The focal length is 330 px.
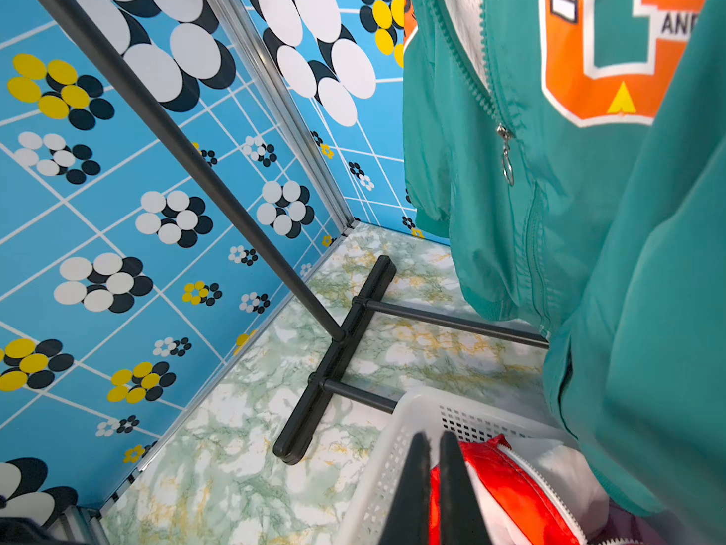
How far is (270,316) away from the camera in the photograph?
0.814 meters

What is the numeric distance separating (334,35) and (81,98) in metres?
0.389

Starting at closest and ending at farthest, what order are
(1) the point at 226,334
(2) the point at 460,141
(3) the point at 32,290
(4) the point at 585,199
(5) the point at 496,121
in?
(4) the point at 585,199, (5) the point at 496,121, (2) the point at 460,141, (3) the point at 32,290, (1) the point at 226,334

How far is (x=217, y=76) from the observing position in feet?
2.262

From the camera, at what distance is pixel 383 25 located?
483 millimetres

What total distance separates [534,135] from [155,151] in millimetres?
670

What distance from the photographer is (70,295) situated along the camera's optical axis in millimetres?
623

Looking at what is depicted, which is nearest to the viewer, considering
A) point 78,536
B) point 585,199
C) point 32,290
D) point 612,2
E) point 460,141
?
point 612,2

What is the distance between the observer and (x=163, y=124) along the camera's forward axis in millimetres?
373

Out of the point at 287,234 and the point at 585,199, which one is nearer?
the point at 585,199

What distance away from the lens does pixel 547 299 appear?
0.253m

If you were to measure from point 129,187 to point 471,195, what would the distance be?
0.603m

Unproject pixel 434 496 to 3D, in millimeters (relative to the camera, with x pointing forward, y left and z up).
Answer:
(142, -32, -90)

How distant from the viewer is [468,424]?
42.5 cm

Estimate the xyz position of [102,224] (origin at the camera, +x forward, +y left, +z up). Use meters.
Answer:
(0.628, 0.414, 0.075)

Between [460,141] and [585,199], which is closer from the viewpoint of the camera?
[585,199]

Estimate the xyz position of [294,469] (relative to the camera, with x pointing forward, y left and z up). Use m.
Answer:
(0.557, 0.100, -0.286)

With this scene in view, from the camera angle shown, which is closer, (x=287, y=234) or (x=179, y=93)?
(x=179, y=93)

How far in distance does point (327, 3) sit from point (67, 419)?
761 millimetres

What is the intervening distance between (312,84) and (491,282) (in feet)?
1.815

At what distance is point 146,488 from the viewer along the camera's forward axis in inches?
25.82

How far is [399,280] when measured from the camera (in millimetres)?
712

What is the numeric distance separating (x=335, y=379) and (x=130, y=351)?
1.261ft
